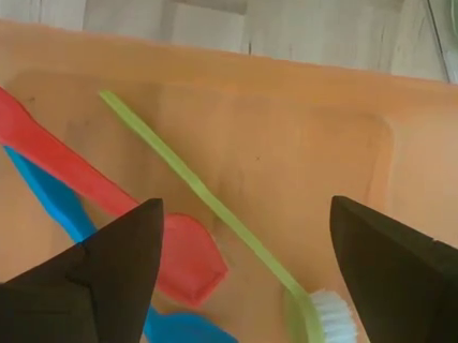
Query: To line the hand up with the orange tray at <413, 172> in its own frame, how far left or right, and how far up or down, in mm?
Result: Move the gripper 111 millimeters to the right and 31 millimeters down.
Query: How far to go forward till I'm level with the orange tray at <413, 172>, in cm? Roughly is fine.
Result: Looks like 10 centimeters.
